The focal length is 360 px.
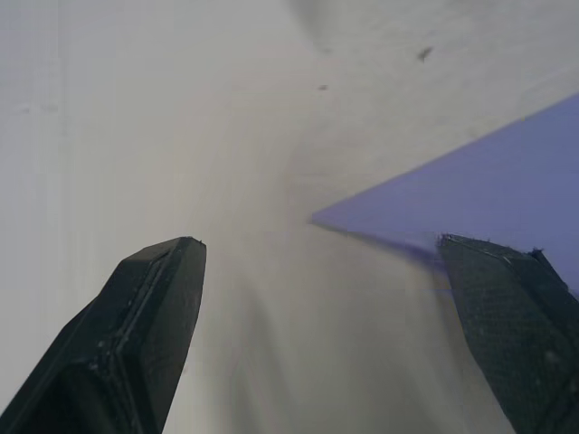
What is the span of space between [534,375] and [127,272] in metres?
0.078

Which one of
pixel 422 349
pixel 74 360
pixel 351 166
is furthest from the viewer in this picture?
pixel 351 166

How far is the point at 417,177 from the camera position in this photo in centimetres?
12.6

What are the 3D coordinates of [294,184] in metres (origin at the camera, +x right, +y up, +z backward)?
(0.002, 0.013, -0.144)

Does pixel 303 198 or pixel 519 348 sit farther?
pixel 303 198

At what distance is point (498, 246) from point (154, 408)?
8.0 centimetres

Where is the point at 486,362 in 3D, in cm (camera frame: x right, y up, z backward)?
(4.3, -3.2, -7.7)

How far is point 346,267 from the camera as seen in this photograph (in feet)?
0.396

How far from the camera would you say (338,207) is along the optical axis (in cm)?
13.2

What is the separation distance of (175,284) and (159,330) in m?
0.011

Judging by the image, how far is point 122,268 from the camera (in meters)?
0.072

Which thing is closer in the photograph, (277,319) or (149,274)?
(149,274)

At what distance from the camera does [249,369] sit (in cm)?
11.9

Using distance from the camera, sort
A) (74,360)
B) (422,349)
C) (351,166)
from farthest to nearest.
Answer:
(351,166) → (422,349) → (74,360)

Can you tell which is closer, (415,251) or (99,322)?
(99,322)

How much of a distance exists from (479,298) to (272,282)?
7.0cm

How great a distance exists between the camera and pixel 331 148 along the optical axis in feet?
0.475

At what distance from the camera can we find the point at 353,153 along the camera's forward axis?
0.460 feet

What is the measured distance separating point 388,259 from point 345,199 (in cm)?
2.9

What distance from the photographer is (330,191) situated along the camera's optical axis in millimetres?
137

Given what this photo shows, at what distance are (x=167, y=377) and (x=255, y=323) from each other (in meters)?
0.057

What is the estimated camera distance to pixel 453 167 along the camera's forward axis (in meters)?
0.122

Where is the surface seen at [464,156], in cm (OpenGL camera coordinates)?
(6.1, 2.1, -12.3)
